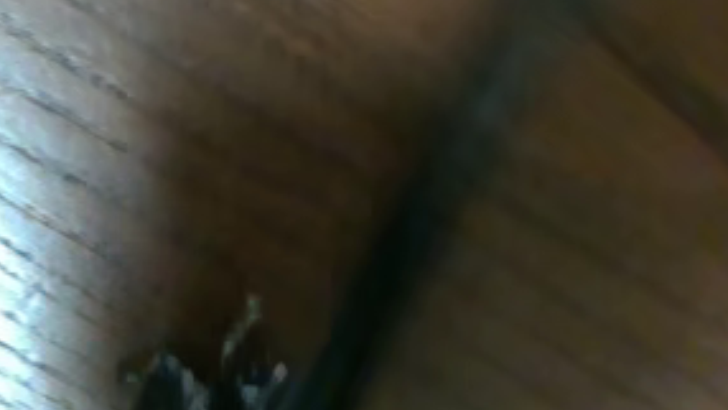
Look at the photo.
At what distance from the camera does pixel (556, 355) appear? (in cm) Estimated at 10.4 cm.
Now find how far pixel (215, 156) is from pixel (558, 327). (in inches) Around 1.8 in.
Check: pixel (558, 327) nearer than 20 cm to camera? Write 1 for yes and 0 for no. 1
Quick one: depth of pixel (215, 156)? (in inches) Looks like 3.5 in.
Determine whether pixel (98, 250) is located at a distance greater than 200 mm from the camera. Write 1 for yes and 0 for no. 0
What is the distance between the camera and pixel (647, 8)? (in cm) That's 9.3 cm.
